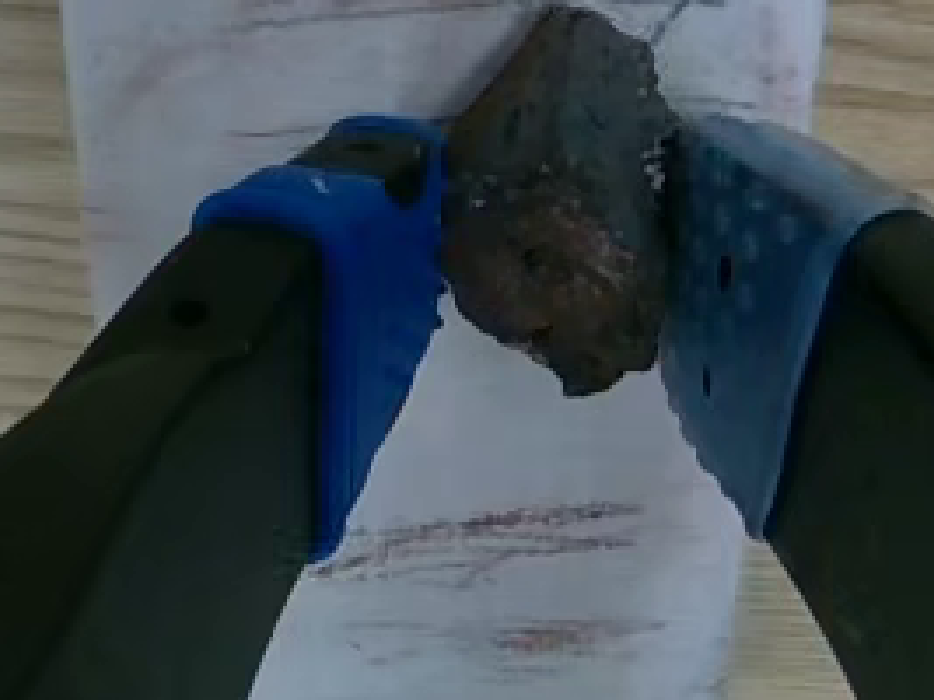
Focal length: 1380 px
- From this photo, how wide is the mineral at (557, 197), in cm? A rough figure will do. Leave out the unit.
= 2
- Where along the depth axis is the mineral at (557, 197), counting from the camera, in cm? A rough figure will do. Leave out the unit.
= 12
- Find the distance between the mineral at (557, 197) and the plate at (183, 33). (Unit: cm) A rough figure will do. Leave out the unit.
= 4
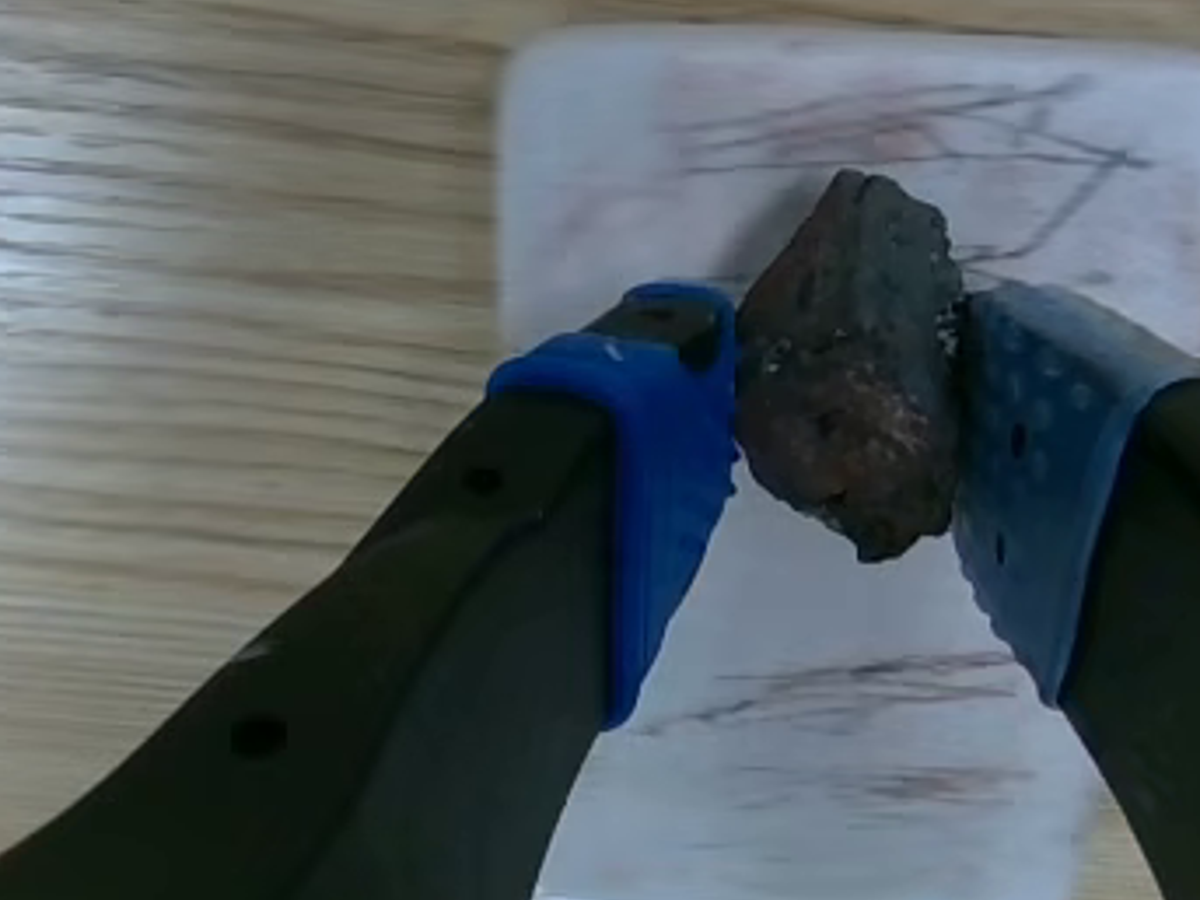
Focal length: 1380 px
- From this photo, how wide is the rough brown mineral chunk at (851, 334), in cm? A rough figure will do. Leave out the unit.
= 2
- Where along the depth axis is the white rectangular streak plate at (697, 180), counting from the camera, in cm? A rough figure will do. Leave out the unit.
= 12
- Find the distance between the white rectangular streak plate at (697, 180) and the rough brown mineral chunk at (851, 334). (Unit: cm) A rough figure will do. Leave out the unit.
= 2
